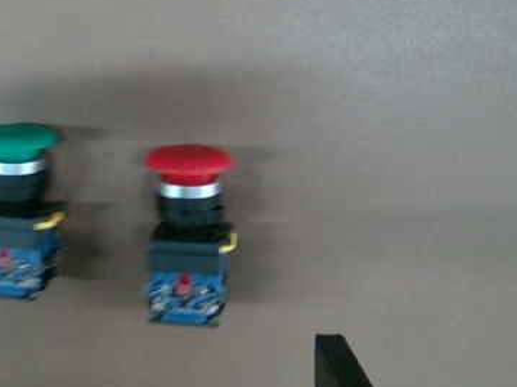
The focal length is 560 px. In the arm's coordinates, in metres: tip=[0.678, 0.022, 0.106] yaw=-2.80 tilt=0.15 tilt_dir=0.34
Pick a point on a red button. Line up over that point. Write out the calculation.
Red button: at (187, 235)
Spot straight below the gripper: (190, 253)
Error right in the picture ≈ -0.002 m
Error up in the picture ≈ 0.006 m
Picture right, in the arm's axes = (cos(yaw), sin(yaw)) = (cos(-2.80), sin(-2.80)) = (-0.942, -0.335)
Picture up, in the arm's axes = (-sin(yaw), cos(yaw)) = (0.335, -0.942)
Move = error right * picture right + error up * picture up = -0.002 * (-0.942, -0.335) + 0.006 * (0.335, -0.942) = (0.004, -0.005) m
Target = tip + move = (0.678, 0.022) + (0.004, -0.005) = (0.682, 0.017) m
Length of the move = sqrt(0.004^2 + (-0.005)^2) = 0.006 m
Lined up already (within 0.02 m)? 0.006 < 0.02, so yes
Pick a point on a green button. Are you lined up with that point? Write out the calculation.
Green button: at (15, 210)
Spot straight below the gripper: (190, 253)
Error right in the picture ≈ -0.086 m
Error up in the picture ≈ 0.016 m
Picture right, in the arm's axes = (cos(yaw), sin(yaw)) = (cos(-2.80), sin(-2.80)) = (-0.942, -0.335)
Picture up, in the arm's axes = (-sin(yaw), cos(yaw)) = (0.335, -0.942)
Move = error right * picture right + error up * picture up = -0.086 * (-0.942, -0.335) + 0.016 * (0.335, -0.942) = (0.086, 0.014) m
Target = tip + move = (0.678, 0.022) + (0.086, 0.014) = (0.764, 0.036) m
Length of the move = sqrt(0.086^2 + 0.014^2) = 0.087 m
Lined up (within 0.02 m)? 0.087 >= 0.02, so no
